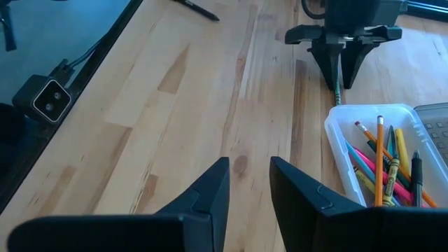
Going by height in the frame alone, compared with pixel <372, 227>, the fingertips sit higher.
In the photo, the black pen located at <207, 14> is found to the left of the gripper.
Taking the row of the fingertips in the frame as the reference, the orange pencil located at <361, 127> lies above it.
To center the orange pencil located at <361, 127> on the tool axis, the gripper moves 7.4 inches to the right and 2.5 inches down.
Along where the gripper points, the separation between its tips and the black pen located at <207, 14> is 15.4 inches.
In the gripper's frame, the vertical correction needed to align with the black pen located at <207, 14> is 4.2 inches up.
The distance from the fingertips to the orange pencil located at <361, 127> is 11.7 inches.
